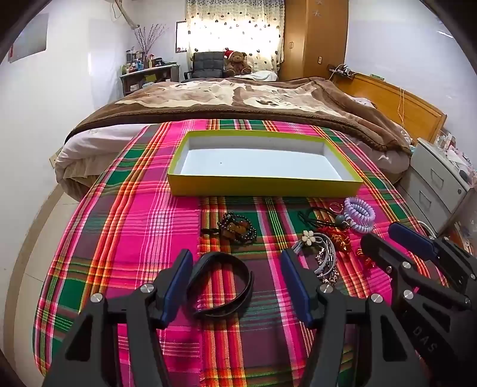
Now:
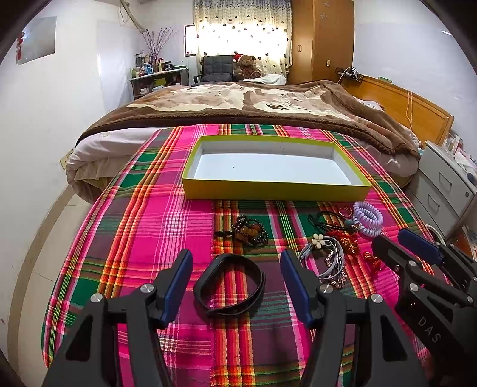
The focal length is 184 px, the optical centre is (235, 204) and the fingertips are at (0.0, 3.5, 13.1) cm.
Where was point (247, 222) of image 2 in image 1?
[234, 219]
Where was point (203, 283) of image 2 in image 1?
[189, 283]
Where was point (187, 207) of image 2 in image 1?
[174, 204]
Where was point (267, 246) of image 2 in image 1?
[255, 243]
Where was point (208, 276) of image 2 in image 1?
[194, 275]
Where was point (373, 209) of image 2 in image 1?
[364, 205]
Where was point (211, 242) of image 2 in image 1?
[197, 240]
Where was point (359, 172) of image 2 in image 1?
[350, 167]
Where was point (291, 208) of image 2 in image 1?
[280, 204]
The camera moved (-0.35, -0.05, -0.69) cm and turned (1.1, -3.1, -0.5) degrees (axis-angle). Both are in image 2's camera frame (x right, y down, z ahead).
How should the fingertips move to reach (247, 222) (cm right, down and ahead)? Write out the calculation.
Same point in image 1: (234, 219)
Lens distortion: small
Without the rotation = (234, 219) rotated by (-1.1, 3.1, 0.5) degrees = (244, 223)
Shift in x = 244 - 247 = -3 px, too small to triangulate
Depth by eye ≈ 19.6 cm
Right of the camera = (x - centre x) × depth / focal length = (247 - 235) × 19.6 / 184 = 1.3 cm
Down from the camera = (y - centre y) × depth / focal length = (222 - 204) × 19.6 / 184 = 1.9 cm
Offset = (right, down, depth) - fingertips = (1.3, 1.9, 19.6) - (0.0, 3.5, 13.1) = (1.3, -1.6, 6.5) cm
Would closing now pinch that exact spot? no
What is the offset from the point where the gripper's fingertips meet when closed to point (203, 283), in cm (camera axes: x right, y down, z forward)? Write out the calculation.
Same point in image 1: (189, 283)
Lens distortion: small
Without the rotation = (189, 283) rotated by (-1.1, 3.1, 0.5) degrees = (198, 286)
Shift in x = 198 - 203 = -5 px, too small to triangulate
Depth by eye ≈ 14.5 cm
Right of the camera ≈ -2.7 cm
Down from the camera ≈ 6.7 cm
Offset = (right, down, depth) - fingertips = (-2.7, 6.7, 14.5) - (0.0, 3.5, 13.1) = (-2.7, 3.2, 1.4) cm
Would closing now pinch that exact spot? no
